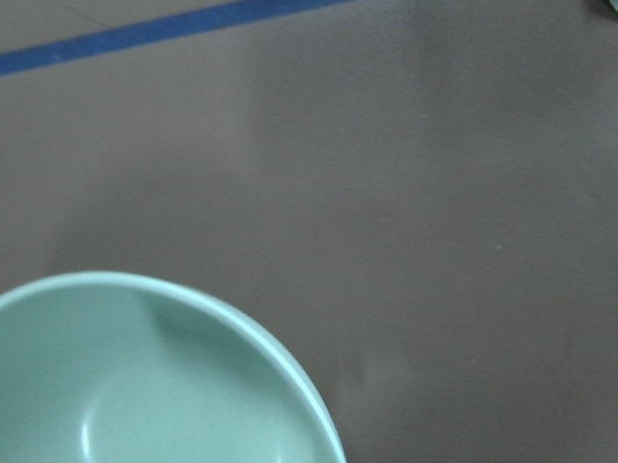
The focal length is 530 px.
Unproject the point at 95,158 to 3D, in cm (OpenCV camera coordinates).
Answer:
(-9.5, -3.3, 23.4)

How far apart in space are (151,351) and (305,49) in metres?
0.133

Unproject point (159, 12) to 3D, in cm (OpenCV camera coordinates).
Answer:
(-6.5, -9.5, 22.7)

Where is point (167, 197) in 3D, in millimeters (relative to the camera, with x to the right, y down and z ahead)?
(-61, -15, 229)

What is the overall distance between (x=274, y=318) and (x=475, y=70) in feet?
0.420

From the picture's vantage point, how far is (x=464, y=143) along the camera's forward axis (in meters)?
0.208

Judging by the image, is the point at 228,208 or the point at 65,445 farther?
the point at 228,208

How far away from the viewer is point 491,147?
8.12 inches

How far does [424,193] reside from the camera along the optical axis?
21.1 cm

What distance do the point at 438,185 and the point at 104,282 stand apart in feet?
0.425

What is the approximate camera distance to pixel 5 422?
0.183m

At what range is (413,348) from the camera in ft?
0.701

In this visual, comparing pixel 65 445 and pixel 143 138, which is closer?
pixel 65 445

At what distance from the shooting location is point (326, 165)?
217 mm

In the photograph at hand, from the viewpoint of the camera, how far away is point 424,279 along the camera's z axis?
0.696 ft

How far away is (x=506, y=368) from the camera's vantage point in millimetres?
208

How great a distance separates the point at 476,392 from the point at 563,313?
0.148 feet

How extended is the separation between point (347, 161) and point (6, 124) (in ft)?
0.523

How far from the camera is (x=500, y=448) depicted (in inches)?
8.25

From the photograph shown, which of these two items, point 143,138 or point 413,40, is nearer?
point 413,40

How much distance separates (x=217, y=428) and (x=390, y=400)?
7.0cm
